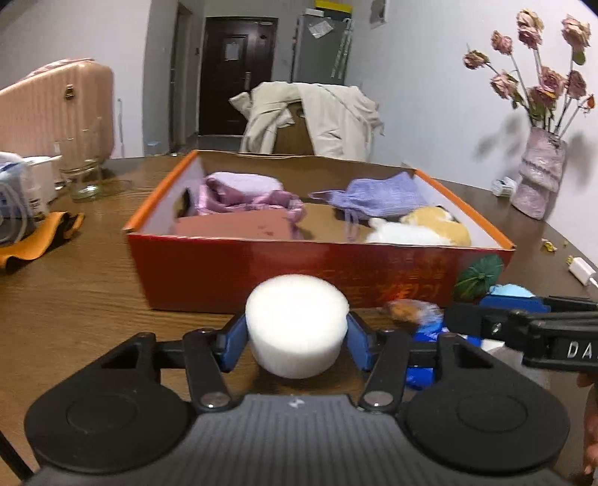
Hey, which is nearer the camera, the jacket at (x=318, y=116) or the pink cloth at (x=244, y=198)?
The pink cloth is nearer.
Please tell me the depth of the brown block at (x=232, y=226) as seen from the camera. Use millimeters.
Roughly 226 millimeters from the viewpoint.
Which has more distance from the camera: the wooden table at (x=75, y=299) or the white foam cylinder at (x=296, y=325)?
That would be the wooden table.
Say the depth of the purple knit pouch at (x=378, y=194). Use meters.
Approximately 0.346 meters.
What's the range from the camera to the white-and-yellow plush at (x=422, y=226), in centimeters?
Estimated at 26.5 centimeters.
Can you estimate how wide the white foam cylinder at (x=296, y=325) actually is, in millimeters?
It's about 51 millimeters across.
